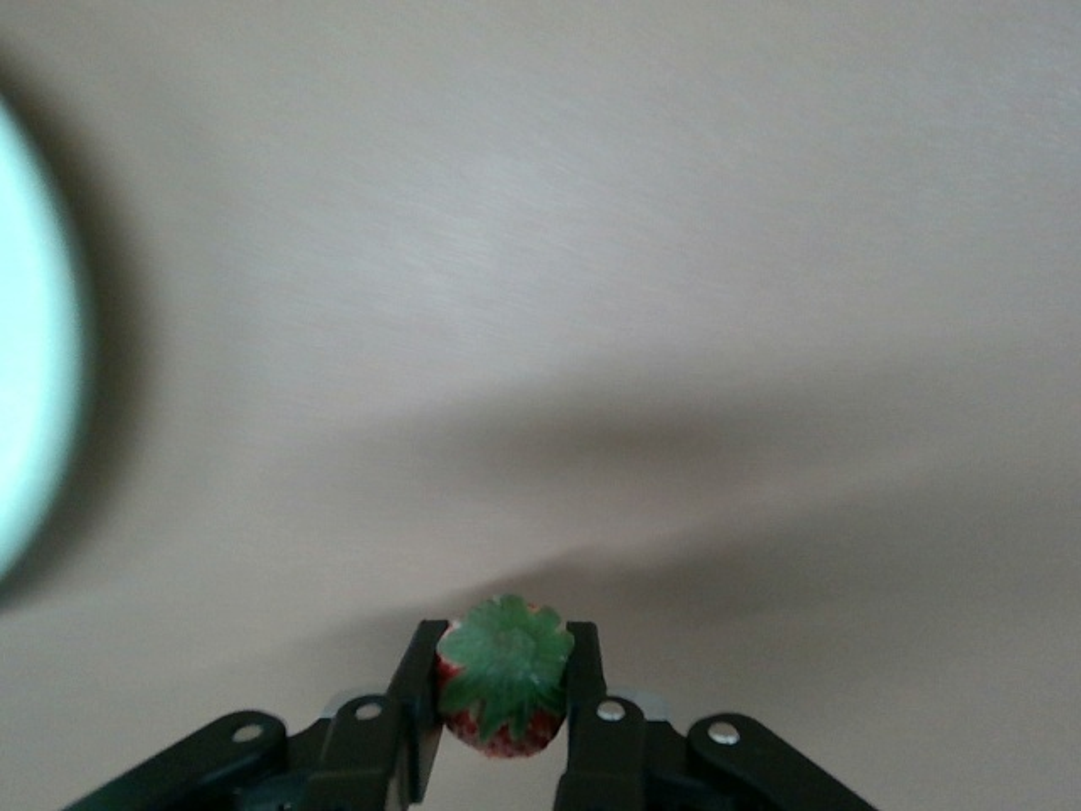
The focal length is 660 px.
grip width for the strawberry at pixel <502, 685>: 3 centimeters.
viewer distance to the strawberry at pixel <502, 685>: 13 centimeters.
